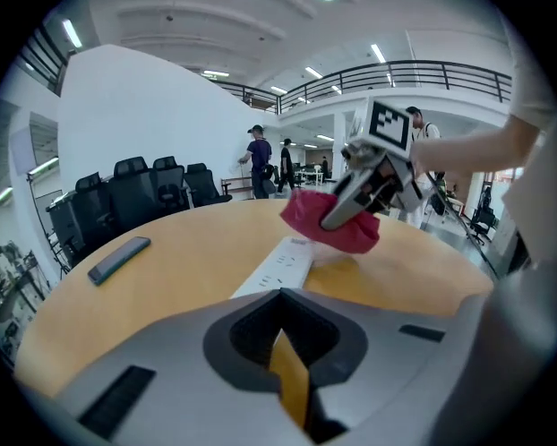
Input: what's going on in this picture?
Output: a hand-held gripper is holding a pink cloth over a round wooden table with a white power strip and a dark phone-like object on it, in a big office space with chairs and people behind.
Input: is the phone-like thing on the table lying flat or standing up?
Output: it's lying flat on the table.
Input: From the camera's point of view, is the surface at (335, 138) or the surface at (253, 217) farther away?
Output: The surface at (335, 138).
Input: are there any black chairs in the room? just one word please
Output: yes
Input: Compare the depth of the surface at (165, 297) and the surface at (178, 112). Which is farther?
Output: The surface at (178, 112).
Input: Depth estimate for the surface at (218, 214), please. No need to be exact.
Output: Approx. 0.45 metres.
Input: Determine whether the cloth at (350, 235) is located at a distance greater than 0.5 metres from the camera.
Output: No.
